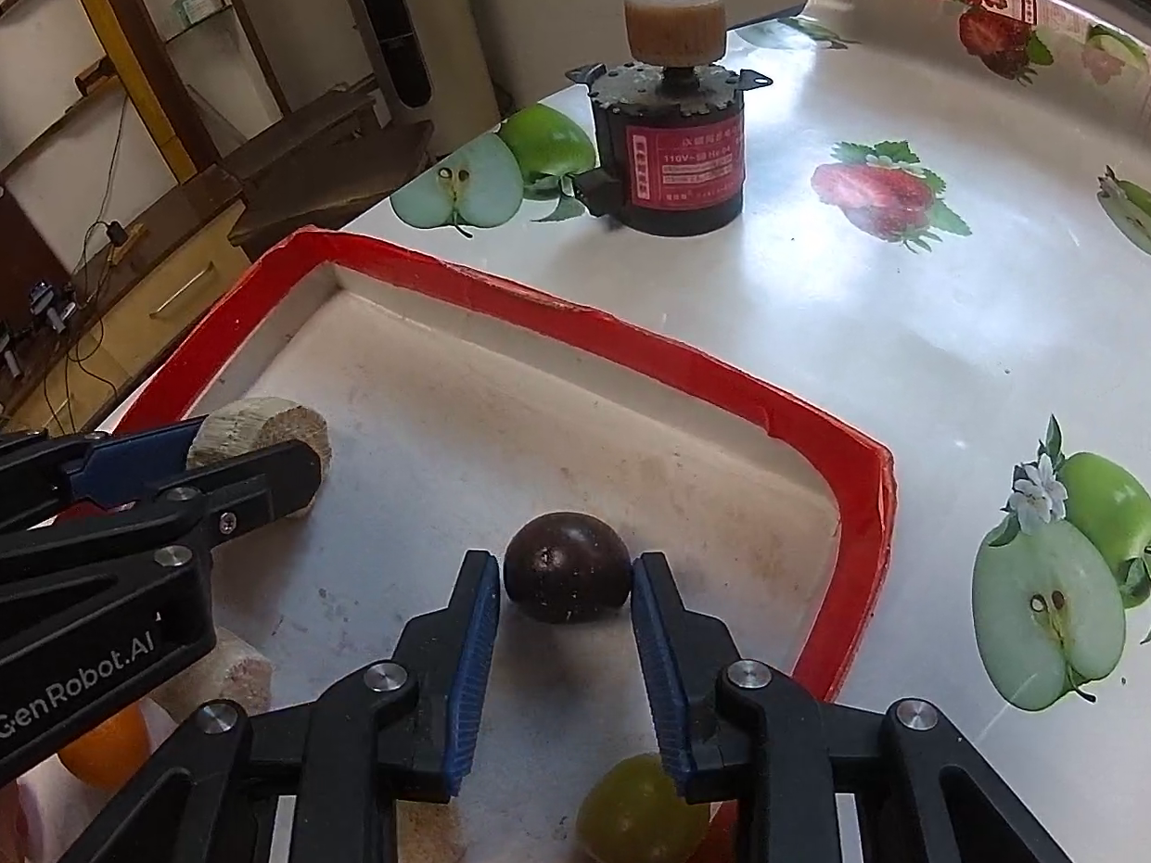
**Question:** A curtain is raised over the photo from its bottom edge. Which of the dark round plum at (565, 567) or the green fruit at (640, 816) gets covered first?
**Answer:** the green fruit

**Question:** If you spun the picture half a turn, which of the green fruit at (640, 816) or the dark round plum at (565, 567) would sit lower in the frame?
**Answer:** the dark round plum

